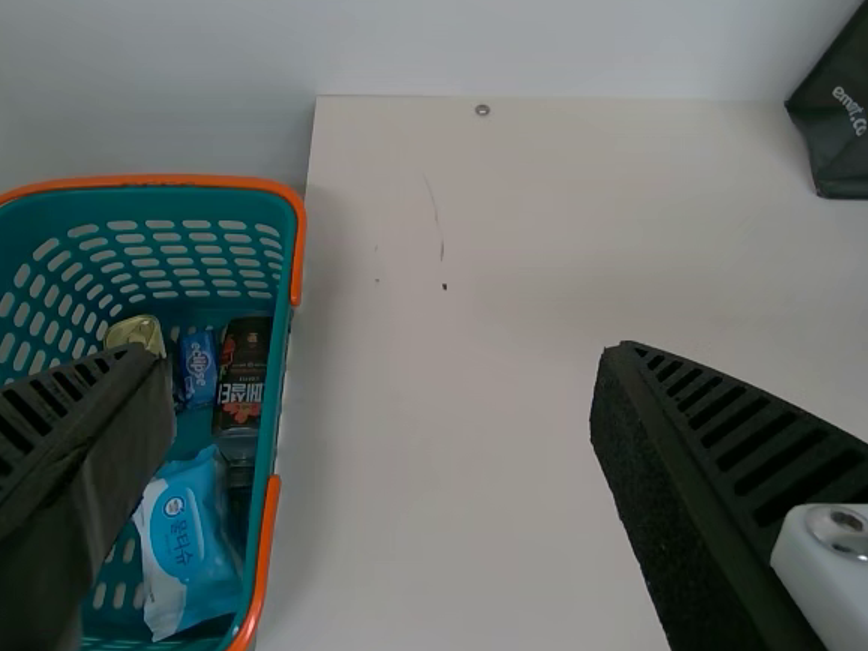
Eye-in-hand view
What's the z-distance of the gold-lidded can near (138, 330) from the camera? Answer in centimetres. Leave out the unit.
58.4

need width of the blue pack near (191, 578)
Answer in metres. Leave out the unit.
0.068

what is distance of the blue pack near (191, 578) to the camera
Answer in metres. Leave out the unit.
0.474

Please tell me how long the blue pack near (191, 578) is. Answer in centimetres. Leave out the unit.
13.8

